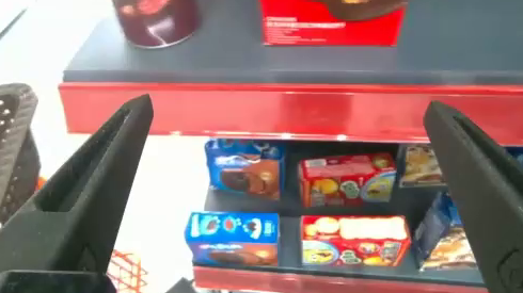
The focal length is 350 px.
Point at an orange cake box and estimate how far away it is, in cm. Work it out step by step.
Position in the image: (347, 241)
Edge pixels: (302, 240), (410, 241)
Span in the image = √((410 - 302)² + (241 - 240)²) = 108 px
Real span ≈ 15.0 cm
Depth = focal length · real span / span in the image = 350 · 15.0 / 108 = 48.6 cm
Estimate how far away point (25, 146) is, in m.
0.32
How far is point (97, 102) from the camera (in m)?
0.25
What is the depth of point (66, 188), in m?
0.08
